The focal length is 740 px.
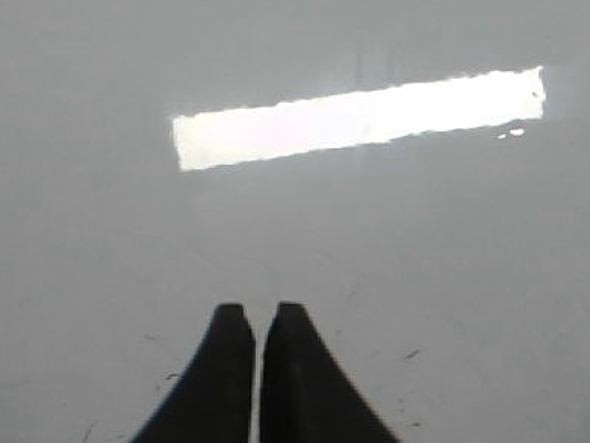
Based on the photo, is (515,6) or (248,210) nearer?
(248,210)

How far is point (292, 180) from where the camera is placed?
344mm

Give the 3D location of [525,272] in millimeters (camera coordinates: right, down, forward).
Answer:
(102, 22, 342)

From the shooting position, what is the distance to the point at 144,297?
0.314 m

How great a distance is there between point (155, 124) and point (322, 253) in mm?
98

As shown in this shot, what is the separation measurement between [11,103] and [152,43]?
0.238ft

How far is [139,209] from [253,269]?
5.7 centimetres

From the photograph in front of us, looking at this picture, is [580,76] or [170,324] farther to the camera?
[580,76]

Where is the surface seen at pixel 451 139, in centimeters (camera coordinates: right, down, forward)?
(7.6, -4.0, 36.5)

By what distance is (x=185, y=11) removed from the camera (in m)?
0.367

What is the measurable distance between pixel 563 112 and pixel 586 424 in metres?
0.149

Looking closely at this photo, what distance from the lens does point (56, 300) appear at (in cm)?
30.8

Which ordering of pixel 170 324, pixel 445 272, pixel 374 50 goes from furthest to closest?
pixel 374 50, pixel 445 272, pixel 170 324

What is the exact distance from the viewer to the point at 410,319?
12.87 inches

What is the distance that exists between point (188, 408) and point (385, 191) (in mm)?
272

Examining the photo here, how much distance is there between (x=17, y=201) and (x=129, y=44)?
0.309 feet

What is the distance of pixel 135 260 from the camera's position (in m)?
0.319

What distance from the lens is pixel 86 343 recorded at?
11.99 inches

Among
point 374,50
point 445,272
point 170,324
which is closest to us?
point 170,324

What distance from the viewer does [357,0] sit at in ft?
1.270

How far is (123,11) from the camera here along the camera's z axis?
361 mm

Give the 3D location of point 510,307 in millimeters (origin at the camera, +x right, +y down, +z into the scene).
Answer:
(93, 37, 335)

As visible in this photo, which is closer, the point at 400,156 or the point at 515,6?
the point at 400,156
